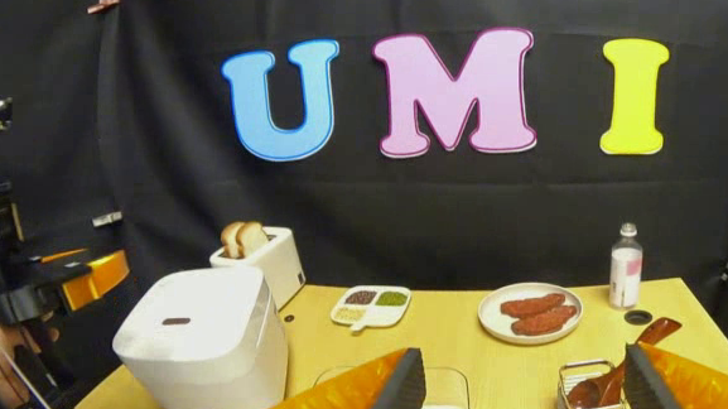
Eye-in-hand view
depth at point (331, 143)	98 cm.
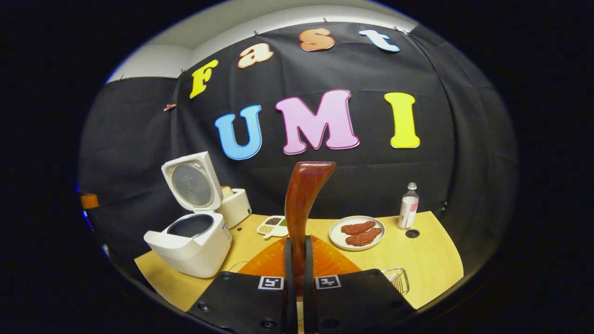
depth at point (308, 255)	10 cm.
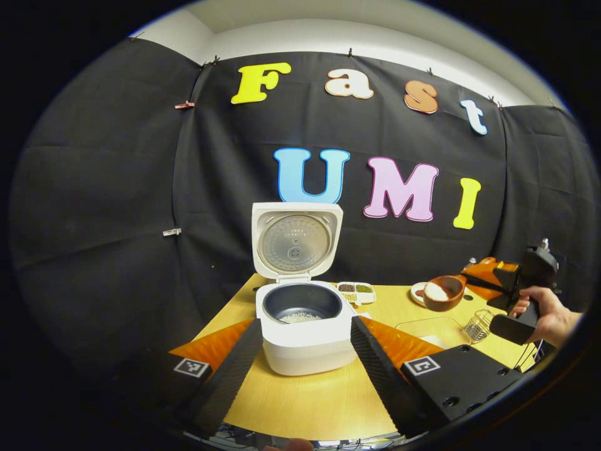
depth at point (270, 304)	49 cm.
